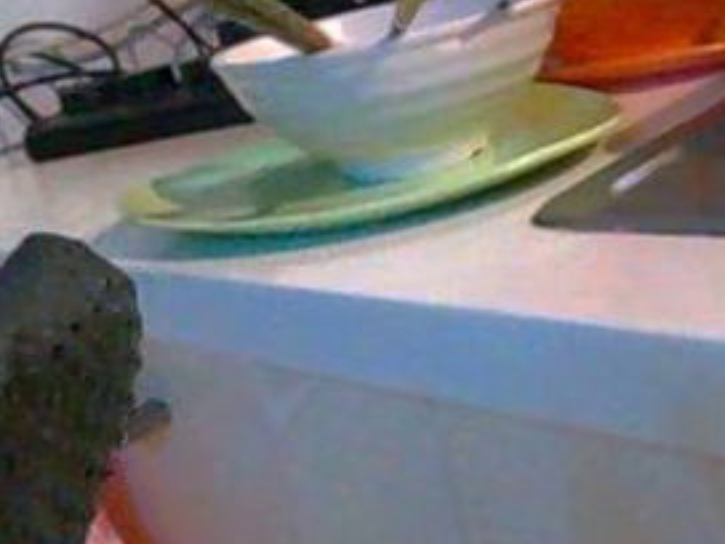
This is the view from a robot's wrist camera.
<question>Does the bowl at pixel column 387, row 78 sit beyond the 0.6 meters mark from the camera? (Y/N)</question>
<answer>N</answer>
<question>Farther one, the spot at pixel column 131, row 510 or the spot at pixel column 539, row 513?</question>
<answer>The spot at pixel column 131, row 510</answer>
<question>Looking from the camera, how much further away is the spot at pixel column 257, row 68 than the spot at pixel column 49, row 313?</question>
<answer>0.346 meters</answer>
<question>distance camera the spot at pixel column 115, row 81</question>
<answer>0.803 meters</answer>
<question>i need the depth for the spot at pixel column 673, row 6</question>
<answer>0.547 meters</answer>
